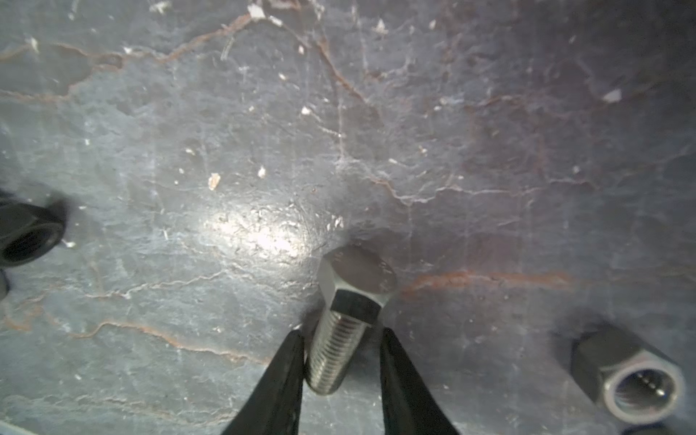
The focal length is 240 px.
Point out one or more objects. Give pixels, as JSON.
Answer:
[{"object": "duller metal nut", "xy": [633, 376]}, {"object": "shiny threaded metal screw", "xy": [339, 339]}]

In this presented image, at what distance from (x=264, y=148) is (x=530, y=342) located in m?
0.118

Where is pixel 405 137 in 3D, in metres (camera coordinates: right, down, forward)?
(0.021, -0.022, 0.080)

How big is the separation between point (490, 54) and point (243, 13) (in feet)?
0.254

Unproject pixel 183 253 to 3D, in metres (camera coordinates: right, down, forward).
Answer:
(-0.064, 0.017, 0.099)

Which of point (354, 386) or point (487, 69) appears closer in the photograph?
point (487, 69)

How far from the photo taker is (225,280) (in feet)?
0.325

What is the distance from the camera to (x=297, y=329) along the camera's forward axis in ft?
0.328

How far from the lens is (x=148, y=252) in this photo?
0.100 metres

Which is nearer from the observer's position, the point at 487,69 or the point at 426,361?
the point at 487,69

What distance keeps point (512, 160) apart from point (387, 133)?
4.1cm

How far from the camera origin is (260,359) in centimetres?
10.5

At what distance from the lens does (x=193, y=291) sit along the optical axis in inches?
4.01

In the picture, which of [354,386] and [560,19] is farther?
[354,386]

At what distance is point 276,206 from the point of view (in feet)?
0.296

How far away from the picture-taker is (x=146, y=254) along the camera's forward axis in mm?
101

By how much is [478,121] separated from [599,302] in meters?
0.074

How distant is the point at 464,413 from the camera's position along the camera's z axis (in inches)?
3.94
